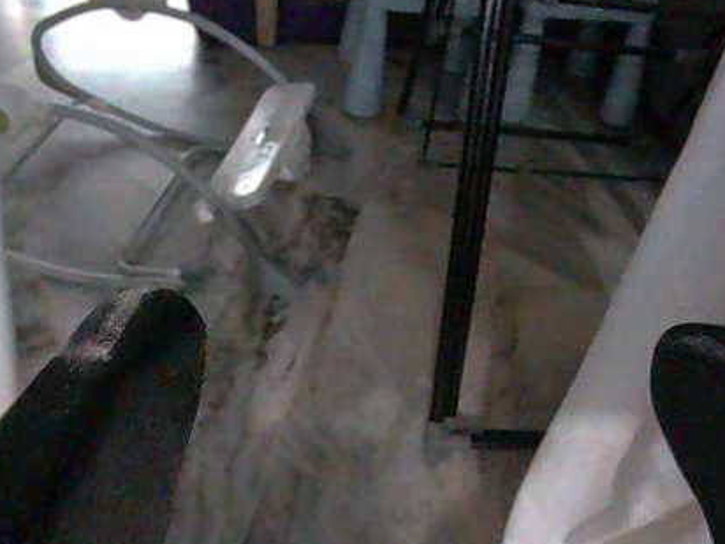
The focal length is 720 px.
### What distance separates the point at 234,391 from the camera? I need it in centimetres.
92.8 centimetres

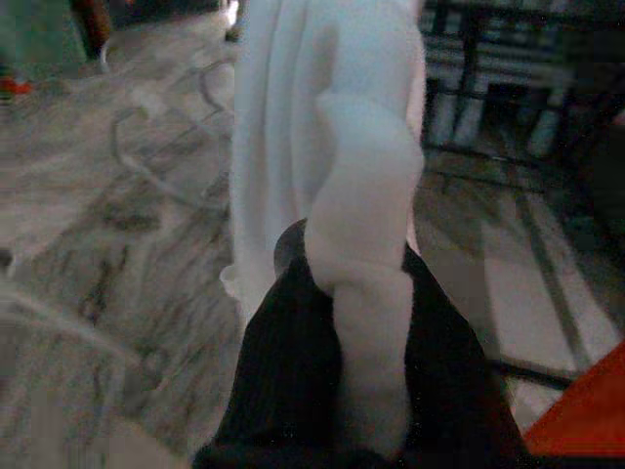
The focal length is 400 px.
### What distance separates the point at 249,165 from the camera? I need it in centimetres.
11.7 centimetres

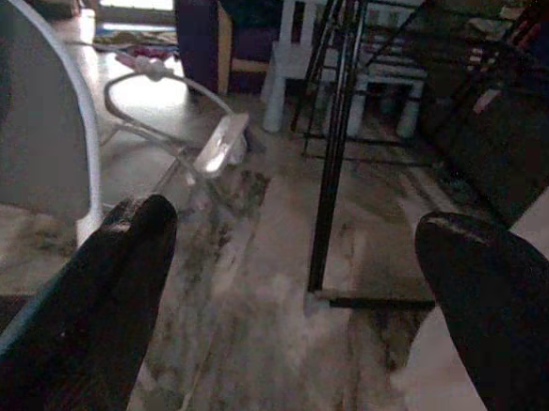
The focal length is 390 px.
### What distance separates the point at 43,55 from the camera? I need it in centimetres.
27.4 centimetres

